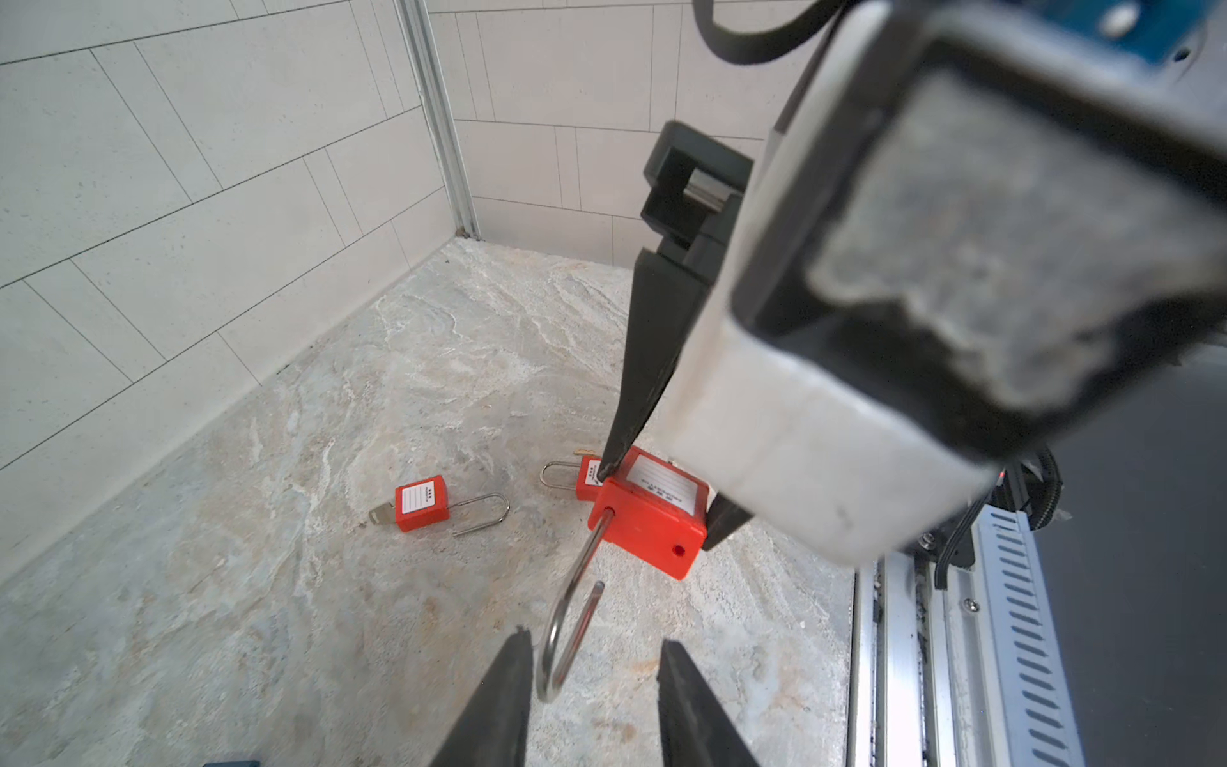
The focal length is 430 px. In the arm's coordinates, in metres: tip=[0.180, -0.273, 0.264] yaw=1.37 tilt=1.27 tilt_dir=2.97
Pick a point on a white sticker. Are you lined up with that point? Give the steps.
White sticker: at (649, 475)
Going straight down, the gripper lands: below the picture
Offset right in the picture ≈ 0.020 m
Offset up in the picture ≈ 0.065 m
Picture right, in the arm's axes = (cos(yaw), sin(yaw)) = (cos(1.37), sin(1.37)) = (0.199, 0.980)
Picture up, in the arm's axes = (-sin(yaw), cos(yaw)) = (-0.980, 0.199)
Move = offset right · picture right + offset up · picture up = 0.020 · (0.199, 0.980) + 0.065 · (-0.980, 0.199) = (-0.060, 0.033) m
Target = tip + move = (0.180, -0.273) + (-0.060, 0.033) = (0.120, -0.240) m
Distance to move = √((-0.060)² + 0.033²) = 0.068 m
Lined up (within 0.02 m)? 0.068 ≥ 0.02, so no
